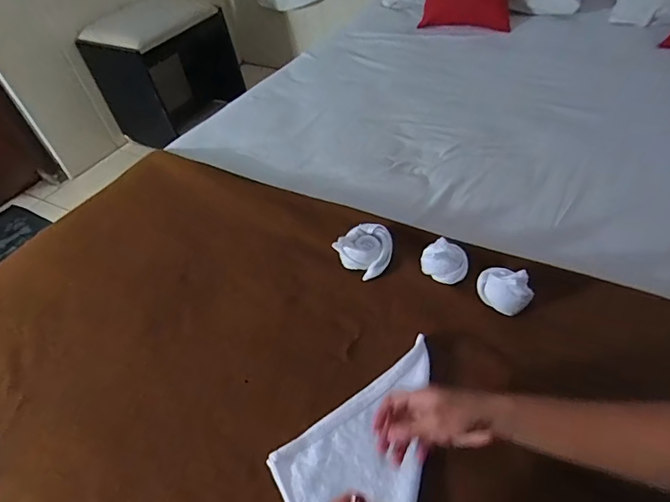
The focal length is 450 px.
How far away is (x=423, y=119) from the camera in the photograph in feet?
3.394

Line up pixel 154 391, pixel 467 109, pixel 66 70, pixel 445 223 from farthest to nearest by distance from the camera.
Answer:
pixel 66 70 > pixel 467 109 > pixel 445 223 > pixel 154 391

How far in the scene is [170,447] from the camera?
0.560 meters

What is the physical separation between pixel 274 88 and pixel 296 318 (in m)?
0.788

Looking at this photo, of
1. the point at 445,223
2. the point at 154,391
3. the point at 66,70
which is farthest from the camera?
the point at 66,70

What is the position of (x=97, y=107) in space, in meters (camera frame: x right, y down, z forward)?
(-1.073, -0.653, 2.134)

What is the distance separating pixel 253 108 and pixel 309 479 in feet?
3.054

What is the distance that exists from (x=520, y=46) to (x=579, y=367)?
105.2 cm

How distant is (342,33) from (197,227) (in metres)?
0.928

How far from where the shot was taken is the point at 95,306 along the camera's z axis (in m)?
0.704

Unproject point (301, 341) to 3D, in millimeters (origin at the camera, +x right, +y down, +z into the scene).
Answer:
(-45, 125, 634)

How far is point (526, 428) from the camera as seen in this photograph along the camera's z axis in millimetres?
425

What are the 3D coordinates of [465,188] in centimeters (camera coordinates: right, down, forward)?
(24.9, -11.8, 84.2)

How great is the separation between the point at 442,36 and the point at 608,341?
113.7cm

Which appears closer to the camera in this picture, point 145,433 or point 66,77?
point 145,433

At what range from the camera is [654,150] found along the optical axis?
1.010m

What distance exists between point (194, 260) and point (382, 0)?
50.33 inches

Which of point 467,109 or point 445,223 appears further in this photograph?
point 467,109

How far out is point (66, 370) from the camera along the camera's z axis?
63.7 centimetres

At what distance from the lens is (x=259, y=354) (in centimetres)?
62.4

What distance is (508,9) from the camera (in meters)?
1.401

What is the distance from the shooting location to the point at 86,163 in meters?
2.185

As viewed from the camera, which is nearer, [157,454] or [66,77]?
[157,454]
